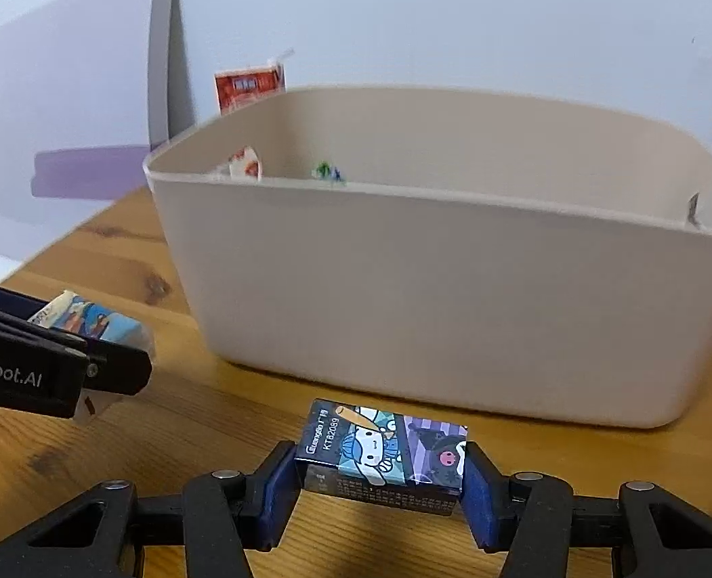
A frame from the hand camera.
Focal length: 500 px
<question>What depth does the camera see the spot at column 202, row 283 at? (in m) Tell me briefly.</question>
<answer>In camera coordinates, the spot at column 202, row 283 has a depth of 0.232 m.</answer>
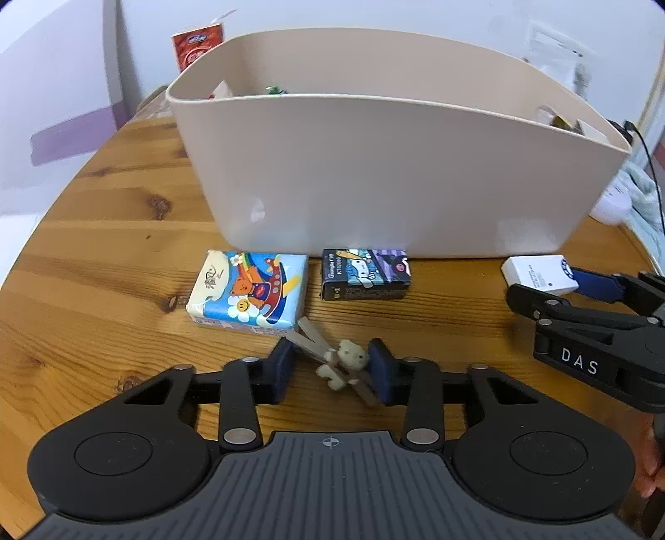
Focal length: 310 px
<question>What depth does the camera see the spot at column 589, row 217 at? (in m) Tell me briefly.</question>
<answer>In camera coordinates, the spot at column 589, row 217 has a depth of 0.250 m.</answer>
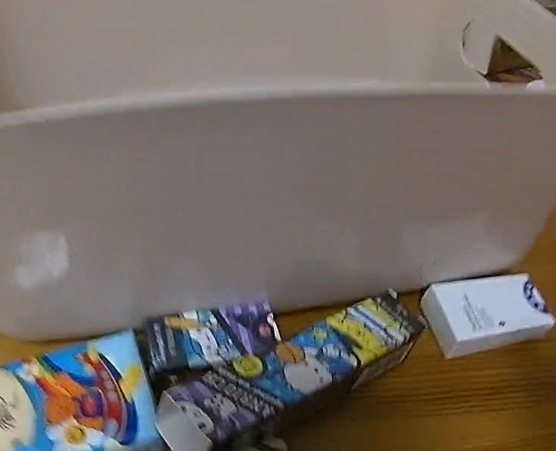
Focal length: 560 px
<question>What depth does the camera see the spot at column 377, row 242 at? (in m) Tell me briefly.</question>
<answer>In camera coordinates, the spot at column 377, row 242 has a depth of 0.211 m.</answer>
